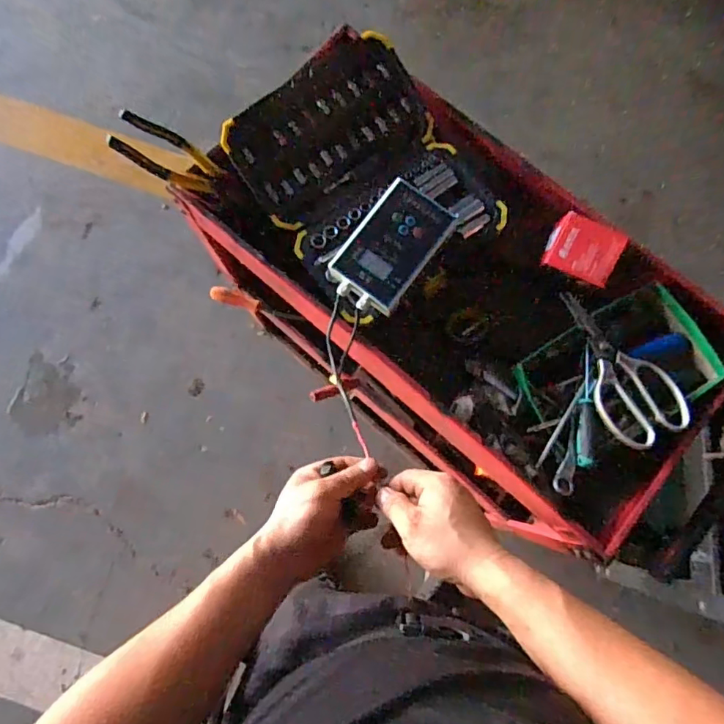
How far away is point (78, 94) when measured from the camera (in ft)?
5.064

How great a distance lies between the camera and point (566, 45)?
1.426m

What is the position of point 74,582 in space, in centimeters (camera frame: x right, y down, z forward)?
(-69.3, 53.1, 123.3)

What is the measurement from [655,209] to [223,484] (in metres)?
1.429

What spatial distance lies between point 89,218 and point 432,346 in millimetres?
1200

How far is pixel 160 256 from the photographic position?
1429 mm

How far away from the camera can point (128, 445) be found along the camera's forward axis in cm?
131.5

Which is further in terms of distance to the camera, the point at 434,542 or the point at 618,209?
the point at 618,209

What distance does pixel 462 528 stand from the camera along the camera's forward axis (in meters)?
0.407

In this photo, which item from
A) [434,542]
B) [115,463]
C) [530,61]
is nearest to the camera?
[434,542]

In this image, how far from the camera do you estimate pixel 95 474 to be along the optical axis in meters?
1.300

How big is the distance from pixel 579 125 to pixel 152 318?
1.359 metres

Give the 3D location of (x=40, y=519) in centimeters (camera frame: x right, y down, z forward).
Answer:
(-80.0, 39.1, 127.3)

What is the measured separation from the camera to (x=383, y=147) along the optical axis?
67.1 centimetres

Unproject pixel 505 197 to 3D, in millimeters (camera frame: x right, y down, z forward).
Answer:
(187, -214, 665)

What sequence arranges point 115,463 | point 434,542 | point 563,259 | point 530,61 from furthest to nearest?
point 530,61
point 115,463
point 563,259
point 434,542

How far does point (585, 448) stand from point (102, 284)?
1.288 m

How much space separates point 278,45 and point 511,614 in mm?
1686

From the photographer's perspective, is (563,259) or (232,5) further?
(232,5)

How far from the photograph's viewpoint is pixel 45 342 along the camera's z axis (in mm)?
1352

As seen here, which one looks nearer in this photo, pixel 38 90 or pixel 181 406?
pixel 181 406

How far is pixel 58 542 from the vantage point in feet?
4.134

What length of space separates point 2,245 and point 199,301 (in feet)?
1.844
